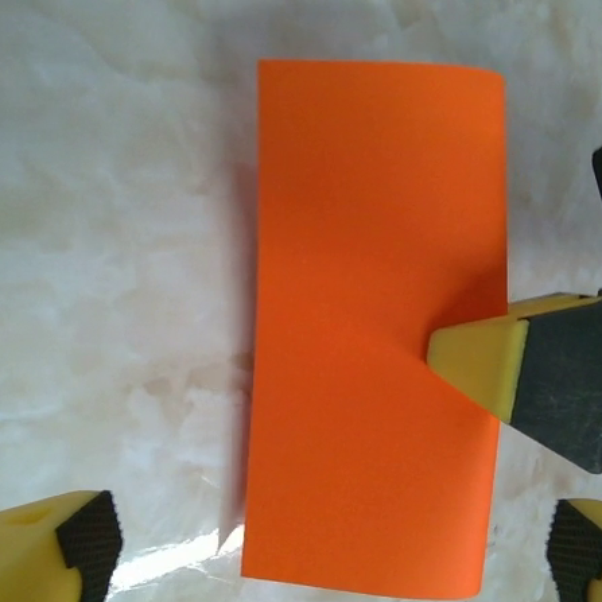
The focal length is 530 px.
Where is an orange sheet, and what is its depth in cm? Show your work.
Position in the image: (383, 158)
Endpoints: (368, 593), (387, 63)
Apparent span = √((387 − 368)² + (593 − 63)²) = 530 px
Real span ≈ 20.1 cm
Depth = focal length × real span / apparent span = 530 × 20.1 / 530 = 20.1 cm
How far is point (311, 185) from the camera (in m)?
0.20
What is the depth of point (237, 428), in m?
0.22
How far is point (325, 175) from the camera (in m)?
0.19
